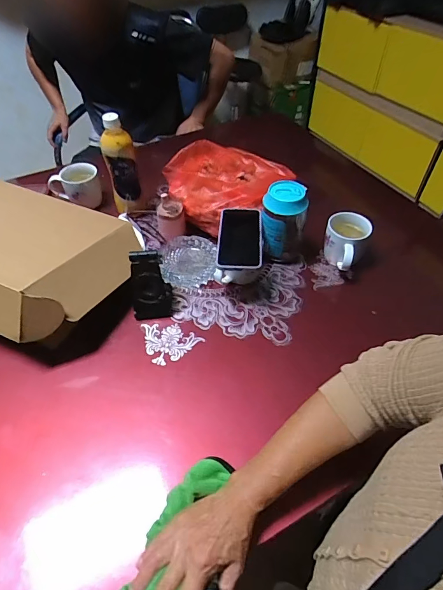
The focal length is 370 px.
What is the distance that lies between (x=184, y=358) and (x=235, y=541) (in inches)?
10.81

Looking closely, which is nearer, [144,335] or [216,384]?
[216,384]

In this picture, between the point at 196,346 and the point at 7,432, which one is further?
the point at 196,346

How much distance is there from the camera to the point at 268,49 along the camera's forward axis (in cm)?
225.5

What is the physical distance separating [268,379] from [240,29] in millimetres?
2567

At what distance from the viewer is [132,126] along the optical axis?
140.6 centimetres

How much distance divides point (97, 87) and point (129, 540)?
132.7cm

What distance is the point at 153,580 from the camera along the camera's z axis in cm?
39.7

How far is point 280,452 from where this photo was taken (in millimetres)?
433

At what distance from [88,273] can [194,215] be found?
0.26 metres

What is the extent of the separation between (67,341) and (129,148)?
0.40m

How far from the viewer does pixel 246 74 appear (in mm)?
2198

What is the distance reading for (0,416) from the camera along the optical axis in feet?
1.78

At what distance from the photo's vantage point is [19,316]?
0.54m

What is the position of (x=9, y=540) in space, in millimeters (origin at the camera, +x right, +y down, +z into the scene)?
(-257, 297, 452)

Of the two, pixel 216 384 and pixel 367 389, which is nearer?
pixel 367 389

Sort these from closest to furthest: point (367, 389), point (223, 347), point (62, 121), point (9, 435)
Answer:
point (367, 389) → point (9, 435) → point (223, 347) → point (62, 121)

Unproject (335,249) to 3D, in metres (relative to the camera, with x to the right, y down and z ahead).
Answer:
(0.218, -0.087, 0.713)

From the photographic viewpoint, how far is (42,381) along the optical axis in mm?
586

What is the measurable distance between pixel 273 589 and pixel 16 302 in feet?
3.37

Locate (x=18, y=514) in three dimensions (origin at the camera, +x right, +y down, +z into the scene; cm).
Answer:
(-25.5, 27.6, 47.0)

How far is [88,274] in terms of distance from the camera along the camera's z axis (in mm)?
611

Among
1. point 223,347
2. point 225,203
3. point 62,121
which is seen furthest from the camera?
point 62,121
